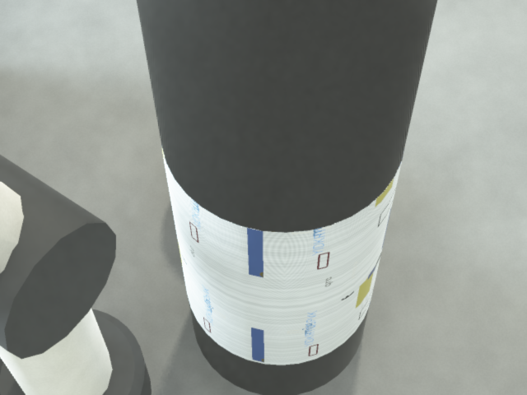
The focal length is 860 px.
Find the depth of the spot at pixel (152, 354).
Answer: ~0.428 m
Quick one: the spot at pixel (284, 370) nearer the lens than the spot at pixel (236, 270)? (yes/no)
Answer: no
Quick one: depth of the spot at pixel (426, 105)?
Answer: ~0.514 m
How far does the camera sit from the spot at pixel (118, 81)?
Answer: ~0.525 m
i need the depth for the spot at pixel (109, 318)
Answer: ~0.402 m
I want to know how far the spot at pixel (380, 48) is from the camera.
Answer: ~0.224 m
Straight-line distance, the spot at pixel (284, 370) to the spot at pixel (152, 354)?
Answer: ~0.076 m
